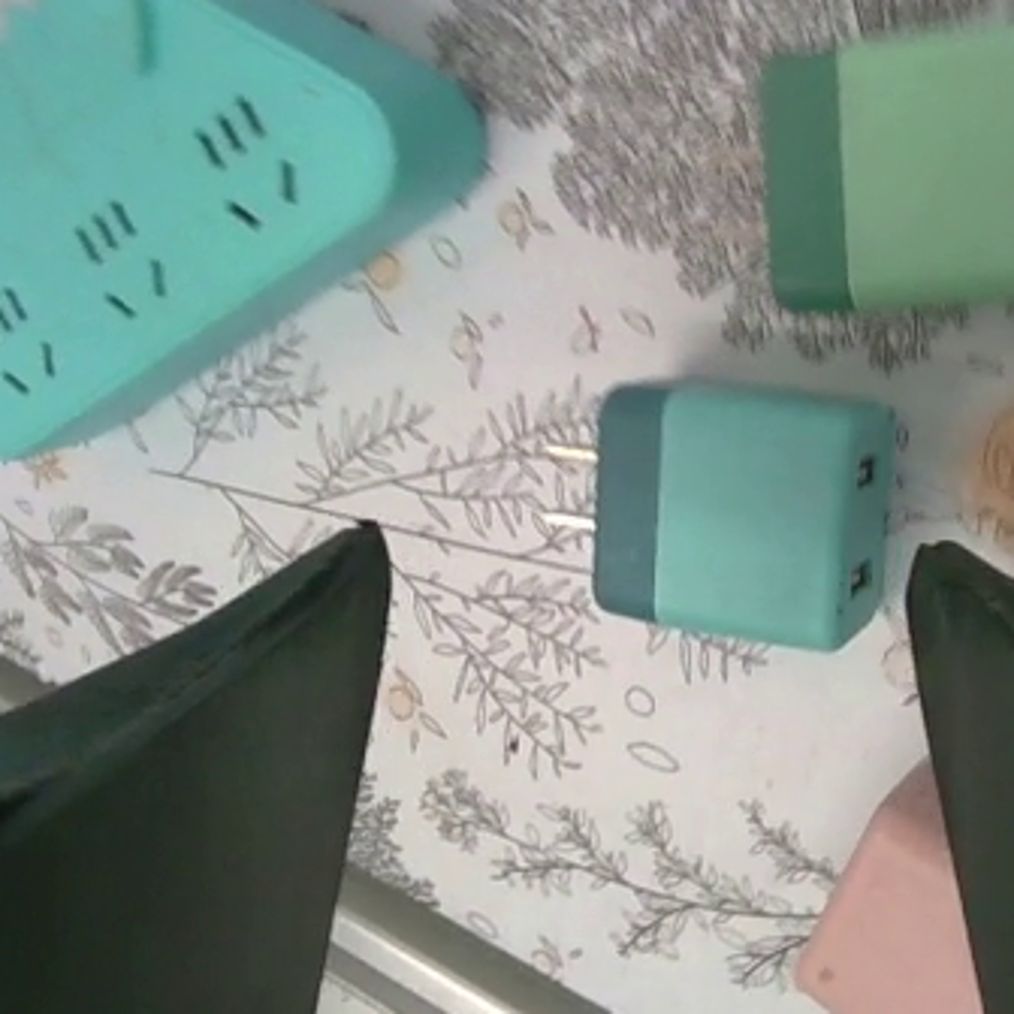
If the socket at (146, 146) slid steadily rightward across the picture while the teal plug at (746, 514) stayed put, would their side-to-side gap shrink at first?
Yes.
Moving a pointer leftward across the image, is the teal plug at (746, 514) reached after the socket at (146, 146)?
No.
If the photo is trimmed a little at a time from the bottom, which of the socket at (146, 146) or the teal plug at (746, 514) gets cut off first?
The teal plug.
